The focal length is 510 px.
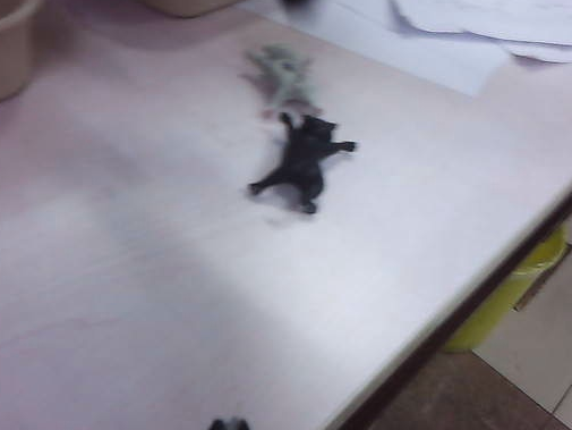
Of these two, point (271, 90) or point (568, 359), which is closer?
point (271, 90)

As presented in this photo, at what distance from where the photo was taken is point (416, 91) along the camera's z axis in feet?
1.053

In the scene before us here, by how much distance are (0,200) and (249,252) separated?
115mm

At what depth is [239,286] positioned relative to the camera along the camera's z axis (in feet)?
0.690

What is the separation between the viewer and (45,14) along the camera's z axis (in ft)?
1.135

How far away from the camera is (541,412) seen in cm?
96.3

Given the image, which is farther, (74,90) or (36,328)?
(74,90)

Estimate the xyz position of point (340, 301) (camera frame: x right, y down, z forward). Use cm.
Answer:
(2.2, 3.5, 21.0)

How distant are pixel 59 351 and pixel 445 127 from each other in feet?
0.754

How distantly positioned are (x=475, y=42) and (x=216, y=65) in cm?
18.5

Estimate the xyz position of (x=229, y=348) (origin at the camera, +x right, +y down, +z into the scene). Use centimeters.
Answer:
(-2.1, 5.0, 19.1)

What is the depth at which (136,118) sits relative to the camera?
280 mm

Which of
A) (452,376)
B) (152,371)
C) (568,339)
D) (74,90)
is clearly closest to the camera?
(152,371)

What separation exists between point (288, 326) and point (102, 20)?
10.13 inches

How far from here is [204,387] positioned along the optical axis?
0.180m

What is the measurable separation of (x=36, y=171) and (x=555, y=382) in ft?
3.472

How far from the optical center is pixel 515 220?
0.251 meters

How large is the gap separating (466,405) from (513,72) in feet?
2.571

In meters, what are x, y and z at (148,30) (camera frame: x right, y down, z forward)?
(-0.090, -0.122, 0.344)

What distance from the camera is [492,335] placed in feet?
3.505

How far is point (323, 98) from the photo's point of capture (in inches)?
12.11

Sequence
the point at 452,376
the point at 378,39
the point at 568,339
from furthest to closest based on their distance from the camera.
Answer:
the point at 568,339 > the point at 452,376 > the point at 378,39

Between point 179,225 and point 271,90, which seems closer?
point 179,225
